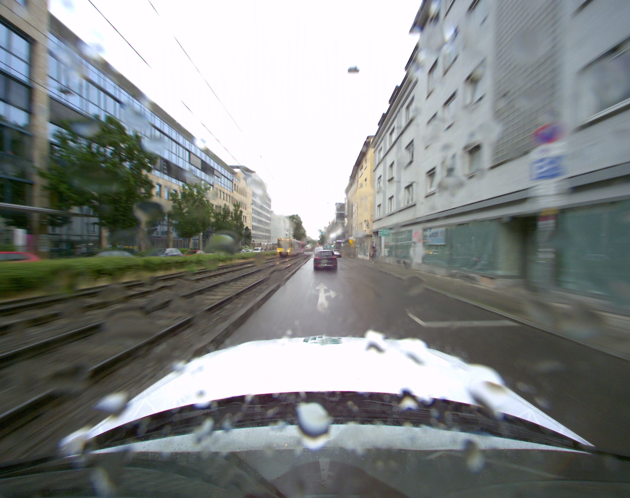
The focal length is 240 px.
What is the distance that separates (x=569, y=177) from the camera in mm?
5785

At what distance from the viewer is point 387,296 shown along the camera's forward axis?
25.5 ft

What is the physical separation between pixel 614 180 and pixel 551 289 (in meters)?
2.80

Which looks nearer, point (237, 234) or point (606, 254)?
point (606, 254)

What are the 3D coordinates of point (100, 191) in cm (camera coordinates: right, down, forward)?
(-1602, -408, 1722)

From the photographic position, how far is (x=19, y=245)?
13.0 meters

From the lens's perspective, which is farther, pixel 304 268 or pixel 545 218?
pixel 304 268

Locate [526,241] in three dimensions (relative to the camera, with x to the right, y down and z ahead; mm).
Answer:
(7183, -225, 8168)

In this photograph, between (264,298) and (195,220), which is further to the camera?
(195,220)

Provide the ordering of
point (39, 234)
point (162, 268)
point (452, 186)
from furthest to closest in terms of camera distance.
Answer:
point (39, 234) → point (162, 268) → point (452, 186)

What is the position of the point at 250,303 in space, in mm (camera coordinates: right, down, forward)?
(-1825, 1455, 6213)

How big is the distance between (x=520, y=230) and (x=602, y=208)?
14.5ft

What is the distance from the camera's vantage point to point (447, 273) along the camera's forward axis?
11.5 m

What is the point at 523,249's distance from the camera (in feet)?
27.2

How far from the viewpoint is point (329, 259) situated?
53.8 feet

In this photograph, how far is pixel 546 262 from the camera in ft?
26.4

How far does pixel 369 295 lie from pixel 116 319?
6.65m

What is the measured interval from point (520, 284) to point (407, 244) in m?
8.79

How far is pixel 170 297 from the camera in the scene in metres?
7.63

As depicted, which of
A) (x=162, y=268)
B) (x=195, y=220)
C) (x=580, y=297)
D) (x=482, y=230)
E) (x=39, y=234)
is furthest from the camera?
(x=195, y=220)

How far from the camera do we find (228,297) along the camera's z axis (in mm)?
7983

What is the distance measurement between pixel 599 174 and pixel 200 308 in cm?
992

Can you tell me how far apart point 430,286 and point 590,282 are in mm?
4139
